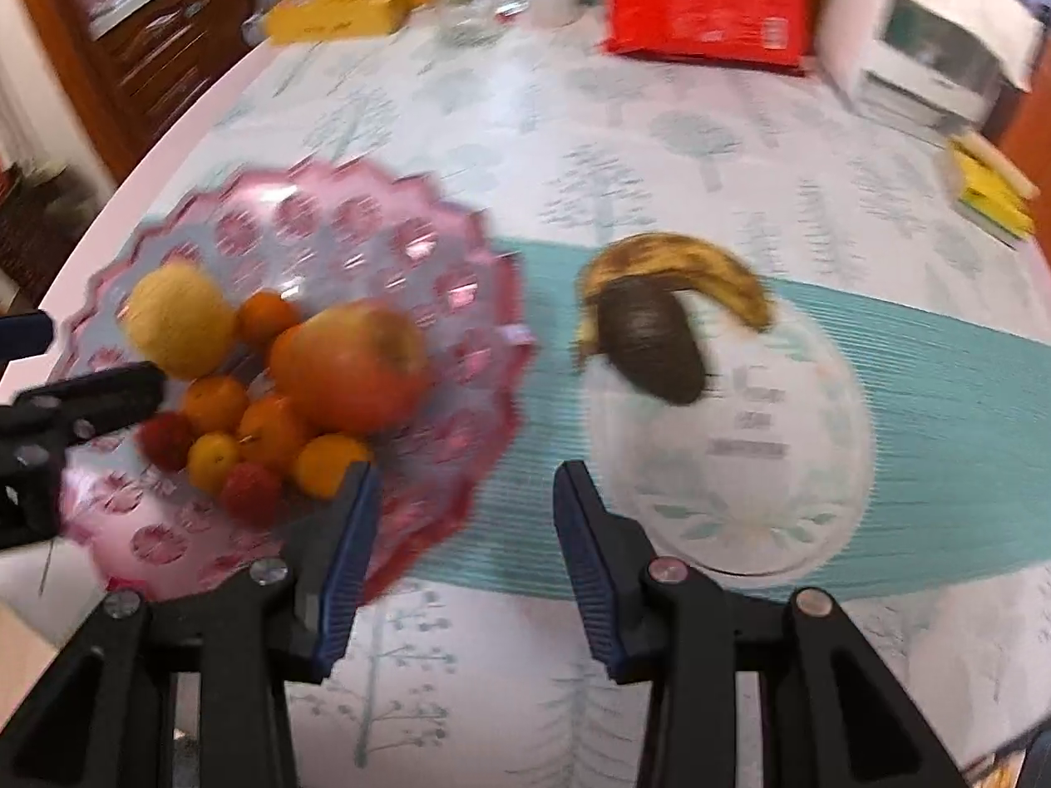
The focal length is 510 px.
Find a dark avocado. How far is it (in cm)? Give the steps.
Position in the image: (646, 337)
Endpoints: (622, 277), (670, 403)
Span in the image = √((670 - 622)² + (403 - 277)²) = 135 px
Real span ≈ 7.3 cm
Depth = focal length · real span / span in the image = 510 · 7.3 / 135 = 27.6 cm
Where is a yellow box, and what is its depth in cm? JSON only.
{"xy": [355, 11], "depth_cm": 54.0}
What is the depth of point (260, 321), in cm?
27.8
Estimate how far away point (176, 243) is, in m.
0.297
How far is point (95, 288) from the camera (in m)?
0.262
